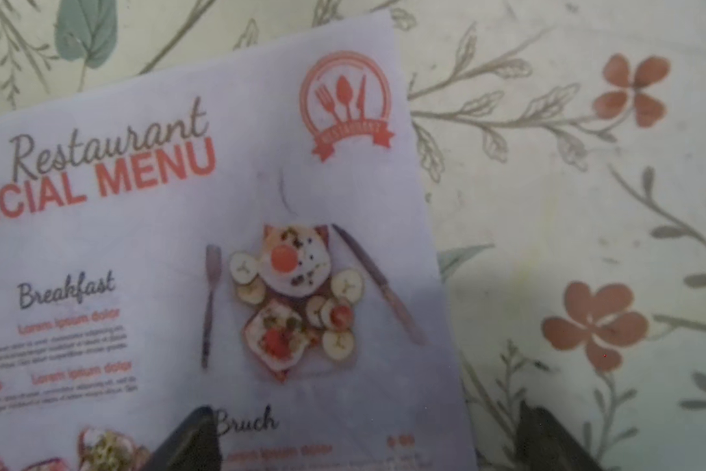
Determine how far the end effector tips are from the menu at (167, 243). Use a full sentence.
From the end effector fingertips to the menu at (167, 243) it is 0.065m.
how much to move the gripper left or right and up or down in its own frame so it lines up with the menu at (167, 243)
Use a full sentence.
The alignment correction needed for the menu at (167, 243) in gripper coordinates is 0.052m left and 0.027m up.
